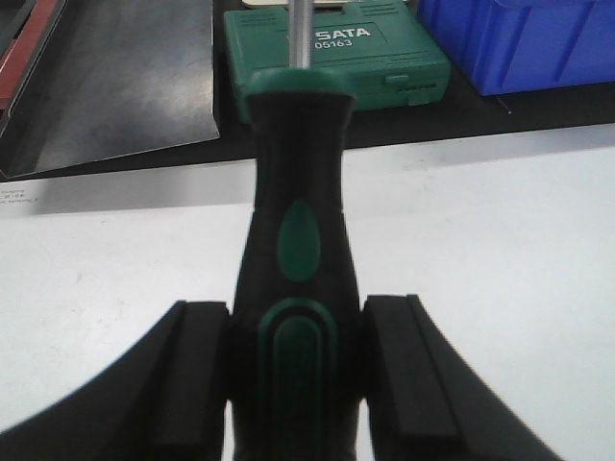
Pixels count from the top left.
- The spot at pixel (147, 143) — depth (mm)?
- Approx. 664 mm.
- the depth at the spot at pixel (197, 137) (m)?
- Approx. 0.652 m.
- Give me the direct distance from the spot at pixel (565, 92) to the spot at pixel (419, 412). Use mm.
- Approx. 897 mm.
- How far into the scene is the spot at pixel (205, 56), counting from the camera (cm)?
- Approx. 82.9 cm.
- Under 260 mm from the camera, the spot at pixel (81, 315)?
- No.
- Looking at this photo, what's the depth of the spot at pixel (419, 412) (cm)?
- Approx. 7.2 cm.
